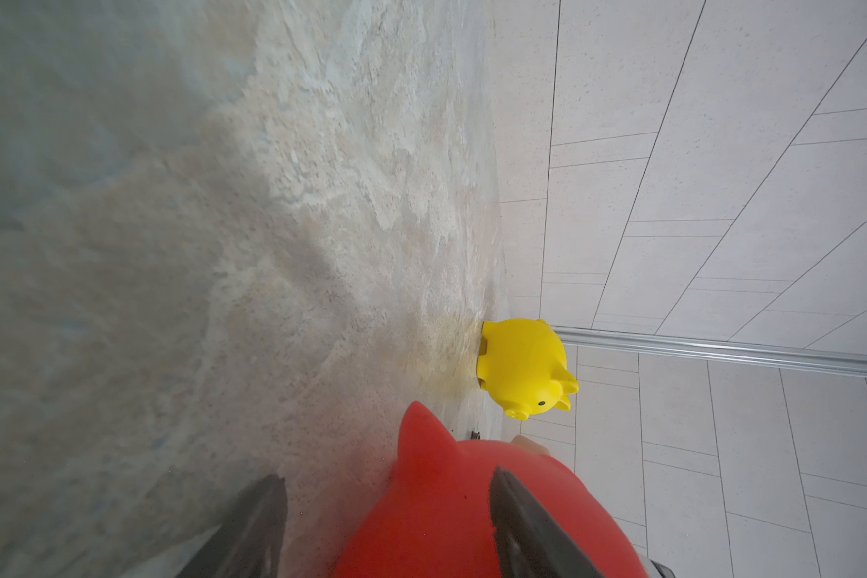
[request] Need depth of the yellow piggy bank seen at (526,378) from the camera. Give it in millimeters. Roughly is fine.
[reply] 381 mm
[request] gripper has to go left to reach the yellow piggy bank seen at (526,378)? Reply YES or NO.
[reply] NO
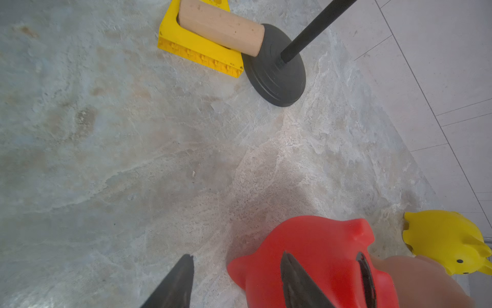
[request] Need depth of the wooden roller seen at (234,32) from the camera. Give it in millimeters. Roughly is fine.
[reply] 185 mm
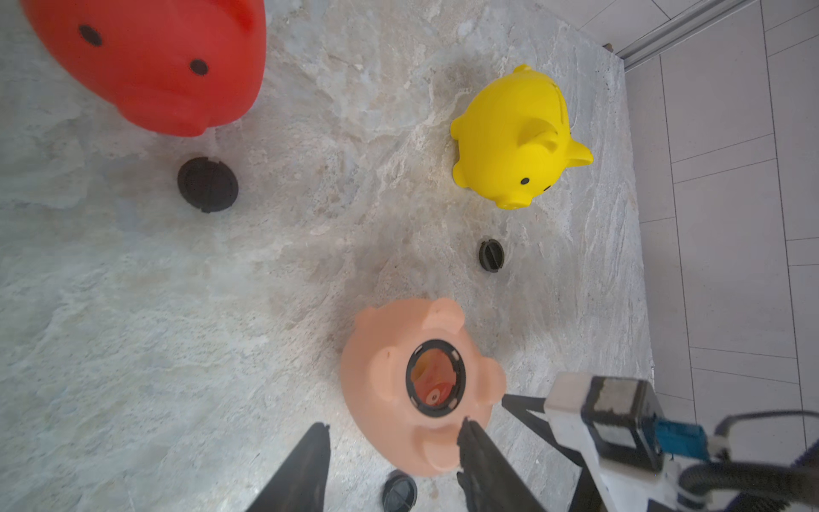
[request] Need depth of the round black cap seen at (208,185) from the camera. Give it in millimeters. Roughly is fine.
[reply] 197 mm
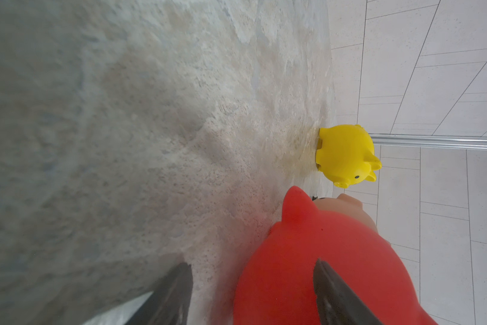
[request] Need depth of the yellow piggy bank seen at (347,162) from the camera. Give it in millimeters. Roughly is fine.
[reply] 360 mm
